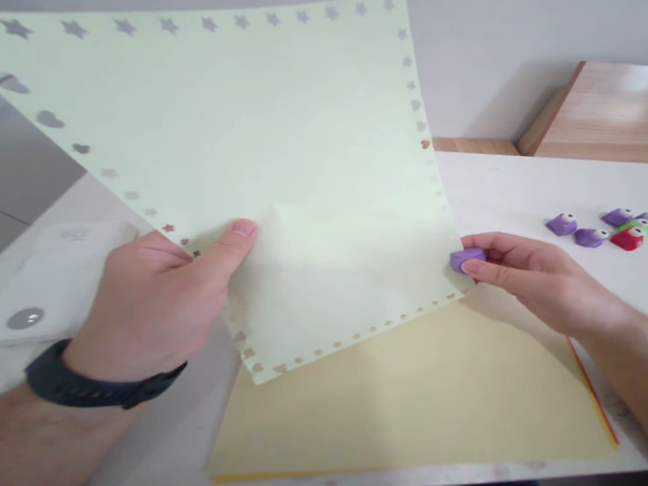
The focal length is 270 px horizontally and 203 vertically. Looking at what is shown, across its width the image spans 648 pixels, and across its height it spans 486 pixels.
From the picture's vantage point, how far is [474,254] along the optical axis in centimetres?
22.1

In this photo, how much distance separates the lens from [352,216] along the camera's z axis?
218 mm

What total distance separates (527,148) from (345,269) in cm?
100.7

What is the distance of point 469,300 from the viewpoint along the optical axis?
26.0 centimetres

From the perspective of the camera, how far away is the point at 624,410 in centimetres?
18.2

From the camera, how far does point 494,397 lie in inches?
8.32

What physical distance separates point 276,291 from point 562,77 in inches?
44.93

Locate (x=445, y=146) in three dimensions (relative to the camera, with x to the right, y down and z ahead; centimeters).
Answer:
(42.4, -44.6, 87.9)

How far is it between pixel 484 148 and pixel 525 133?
14.7cm

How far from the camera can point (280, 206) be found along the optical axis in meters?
0.217

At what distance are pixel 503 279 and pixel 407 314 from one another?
0.315 feet

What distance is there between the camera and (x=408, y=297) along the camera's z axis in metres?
0.236

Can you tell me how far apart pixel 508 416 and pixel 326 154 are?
31.3cm

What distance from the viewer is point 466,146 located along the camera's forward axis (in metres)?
0.888

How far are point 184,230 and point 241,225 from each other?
0.035 meters

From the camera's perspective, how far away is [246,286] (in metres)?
0.228

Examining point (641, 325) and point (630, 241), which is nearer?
point (641, 325)

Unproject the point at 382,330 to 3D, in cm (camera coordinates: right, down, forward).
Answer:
(5.2, 10.1, 23.7)

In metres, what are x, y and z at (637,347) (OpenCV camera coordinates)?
(0.213, 0.097, 0.143)
